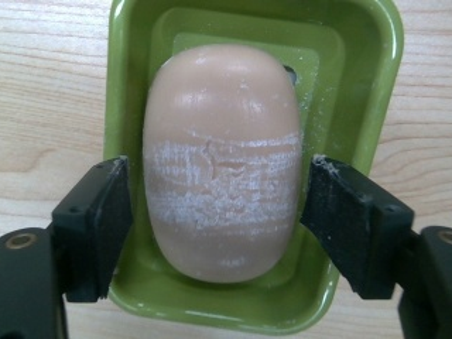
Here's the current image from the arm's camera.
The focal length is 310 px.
Take the smooth oval beige soap bar @ (223, 143) as the reference point: in the frame, is the green soap dish @ (334, 38) up or down from it?
up
Imagine someone sliding the smooth oval beige soap bar @ (223, 143) over to the green soap dish @ (334, 38). Right or left, in the image?
right
The smooth oval beige soap bar @ (223, 143) narrower than 6 cm?
Yes
